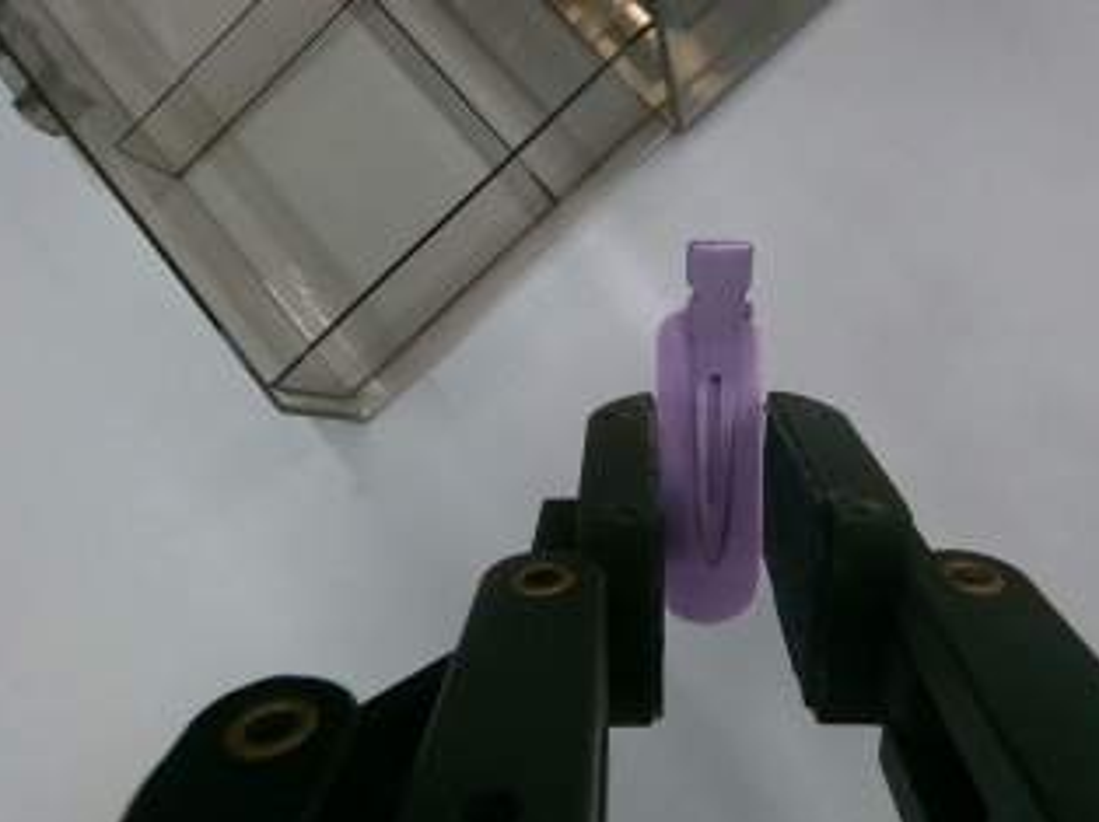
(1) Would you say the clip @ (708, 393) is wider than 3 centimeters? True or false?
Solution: false
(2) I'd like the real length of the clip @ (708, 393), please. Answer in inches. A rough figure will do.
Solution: 2 inches
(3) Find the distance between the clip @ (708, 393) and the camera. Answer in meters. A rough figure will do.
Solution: 0.10 meters
